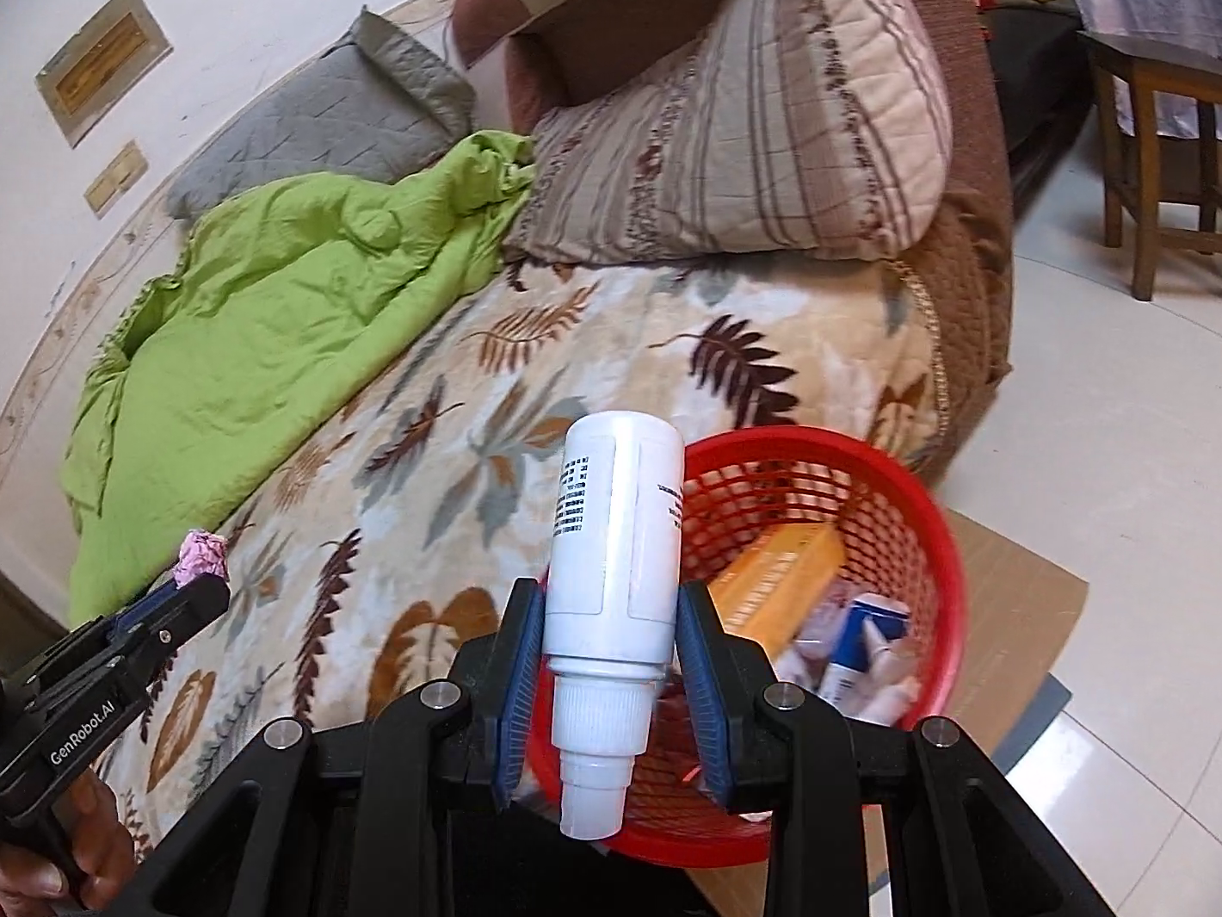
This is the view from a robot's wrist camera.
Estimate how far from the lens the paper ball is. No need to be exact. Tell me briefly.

7 inches or so.

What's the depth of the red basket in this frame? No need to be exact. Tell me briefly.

It's roughly 7 inches from the lens.

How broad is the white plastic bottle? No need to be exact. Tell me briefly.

Somewhere near 1 inch.

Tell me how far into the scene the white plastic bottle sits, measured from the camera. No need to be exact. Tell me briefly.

It's 4 inches away.

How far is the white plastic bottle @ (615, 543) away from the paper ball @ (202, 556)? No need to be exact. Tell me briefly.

Around 7 inches, point to point.

